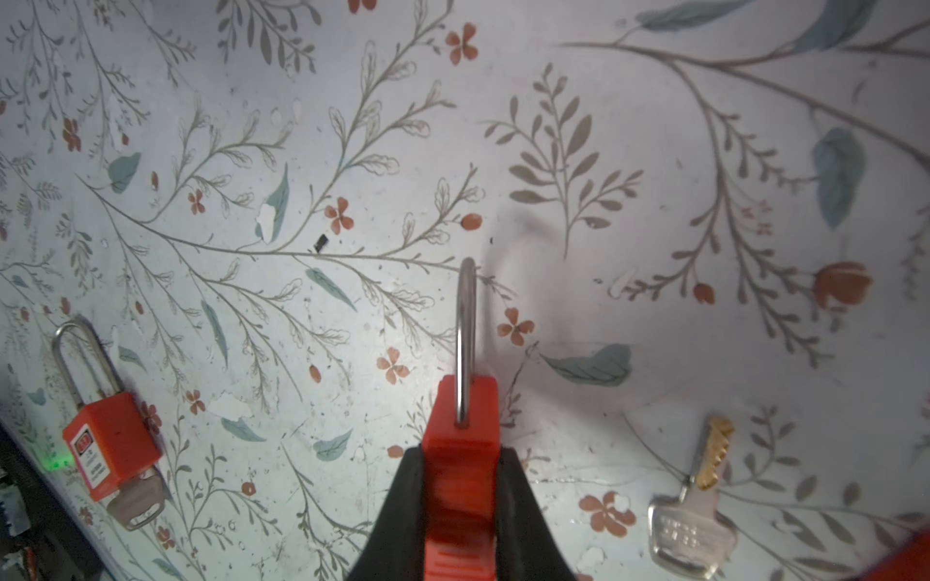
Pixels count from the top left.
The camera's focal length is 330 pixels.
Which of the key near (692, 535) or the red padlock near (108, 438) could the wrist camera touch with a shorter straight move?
the key
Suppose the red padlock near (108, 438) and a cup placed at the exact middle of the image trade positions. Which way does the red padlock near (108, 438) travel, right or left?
right
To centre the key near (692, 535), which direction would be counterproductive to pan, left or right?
left
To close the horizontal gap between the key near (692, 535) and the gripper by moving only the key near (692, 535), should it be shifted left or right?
left
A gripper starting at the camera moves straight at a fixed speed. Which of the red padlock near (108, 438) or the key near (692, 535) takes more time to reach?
the red padlock
